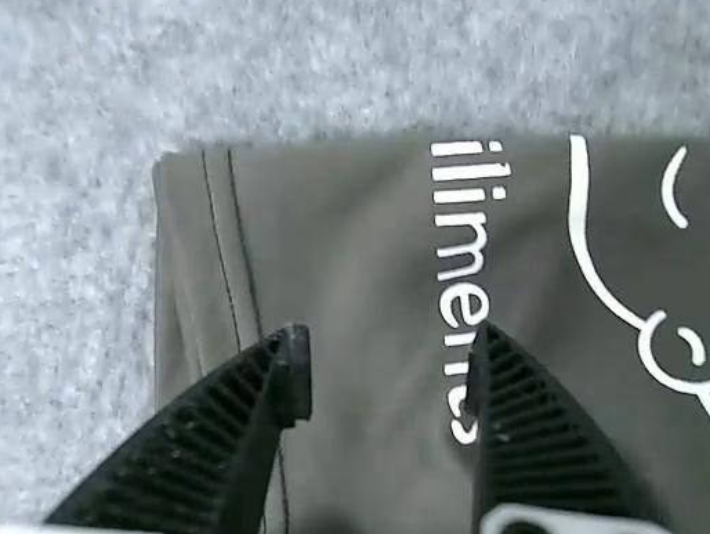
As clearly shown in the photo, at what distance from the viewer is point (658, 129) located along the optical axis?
0.17 metres

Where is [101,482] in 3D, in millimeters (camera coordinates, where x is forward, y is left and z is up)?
(86, 34, -29)

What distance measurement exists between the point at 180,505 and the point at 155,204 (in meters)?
0.10

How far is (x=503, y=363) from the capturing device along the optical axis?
0.377 ft

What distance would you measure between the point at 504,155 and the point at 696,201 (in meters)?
0.05

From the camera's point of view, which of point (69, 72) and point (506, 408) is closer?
point (506, 408)

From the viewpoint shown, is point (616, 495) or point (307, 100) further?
point (307, 100)

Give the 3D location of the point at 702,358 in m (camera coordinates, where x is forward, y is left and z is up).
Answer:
(0.170, -0.091, -0.024)

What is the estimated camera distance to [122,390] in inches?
6.94

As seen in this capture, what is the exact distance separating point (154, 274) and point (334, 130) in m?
0.06

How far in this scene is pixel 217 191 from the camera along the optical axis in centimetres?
16.9

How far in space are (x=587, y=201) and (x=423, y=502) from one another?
91 mm

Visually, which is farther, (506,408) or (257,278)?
(257,278)

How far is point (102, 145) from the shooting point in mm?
166

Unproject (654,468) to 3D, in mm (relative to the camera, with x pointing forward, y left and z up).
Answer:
(174, -80, -54)

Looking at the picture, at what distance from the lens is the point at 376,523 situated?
173mm

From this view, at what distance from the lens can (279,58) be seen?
165mm

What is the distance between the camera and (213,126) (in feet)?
0.55

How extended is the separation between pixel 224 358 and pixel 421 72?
0.311 feet

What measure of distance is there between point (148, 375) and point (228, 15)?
100 mm

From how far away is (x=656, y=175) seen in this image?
0.17 metres
